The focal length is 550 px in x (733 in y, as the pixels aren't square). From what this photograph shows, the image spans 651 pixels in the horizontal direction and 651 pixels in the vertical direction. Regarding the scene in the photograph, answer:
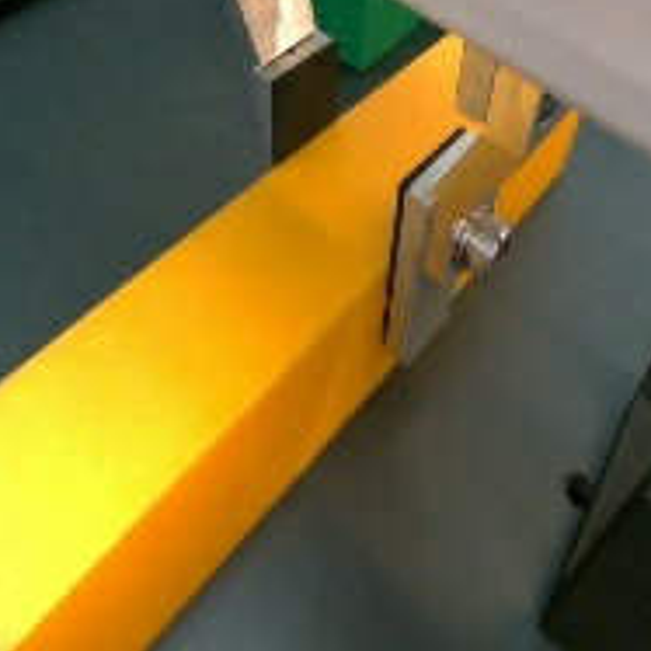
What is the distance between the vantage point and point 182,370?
0.104 meters

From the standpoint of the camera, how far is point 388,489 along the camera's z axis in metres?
0.136

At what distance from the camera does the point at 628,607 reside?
0.319 feet

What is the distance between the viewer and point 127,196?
0.188 meters

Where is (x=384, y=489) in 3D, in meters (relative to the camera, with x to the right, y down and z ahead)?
(0.015, 0.031, 0.136)

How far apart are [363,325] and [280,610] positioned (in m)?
0.052

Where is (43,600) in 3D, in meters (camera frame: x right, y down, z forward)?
(-0.044, 0.032, 0.081)

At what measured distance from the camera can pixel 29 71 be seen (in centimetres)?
22.5

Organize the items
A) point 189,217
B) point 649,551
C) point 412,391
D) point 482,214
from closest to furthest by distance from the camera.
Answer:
point 649,551
point 482,214
point 412,391
point 189,217

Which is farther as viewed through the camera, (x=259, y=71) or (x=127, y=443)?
(x=259, y=71)

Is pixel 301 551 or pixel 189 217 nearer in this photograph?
pixel 301 551

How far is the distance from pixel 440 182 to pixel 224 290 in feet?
0.153

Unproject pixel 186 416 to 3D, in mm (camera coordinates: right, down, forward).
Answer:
(-26, 13, 99)

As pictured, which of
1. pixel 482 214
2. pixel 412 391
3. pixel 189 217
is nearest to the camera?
pixel 482 214

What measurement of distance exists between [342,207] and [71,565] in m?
0.082

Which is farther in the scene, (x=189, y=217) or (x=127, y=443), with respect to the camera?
(x=189, y=217)

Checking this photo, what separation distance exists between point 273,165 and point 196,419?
6.1 centimetres

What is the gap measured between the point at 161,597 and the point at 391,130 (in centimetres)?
10.3

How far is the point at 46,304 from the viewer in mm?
163

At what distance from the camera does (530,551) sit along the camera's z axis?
0.129m

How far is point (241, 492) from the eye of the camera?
11.5 cm

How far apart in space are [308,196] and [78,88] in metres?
0.136

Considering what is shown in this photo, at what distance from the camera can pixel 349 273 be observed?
120mm
